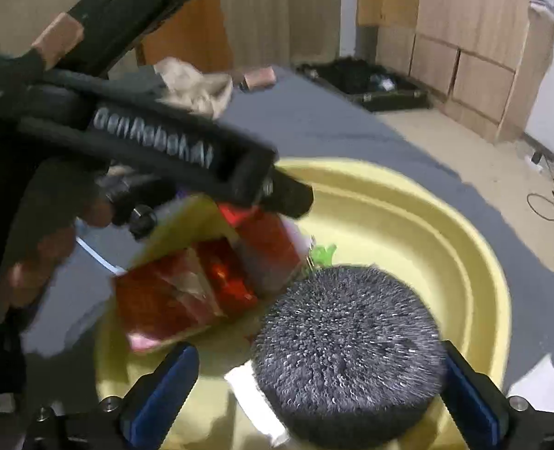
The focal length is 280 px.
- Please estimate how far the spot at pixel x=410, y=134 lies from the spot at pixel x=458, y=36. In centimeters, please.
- 68.6 centimeters
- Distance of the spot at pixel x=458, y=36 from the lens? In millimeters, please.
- 1063 millimeters
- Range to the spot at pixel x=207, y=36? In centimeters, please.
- 119.5 centimeters
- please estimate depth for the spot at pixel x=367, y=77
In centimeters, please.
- 139.7 centimeters
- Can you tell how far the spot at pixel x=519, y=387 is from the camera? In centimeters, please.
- 12.7 centimeters
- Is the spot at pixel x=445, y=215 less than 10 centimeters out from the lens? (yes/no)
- No
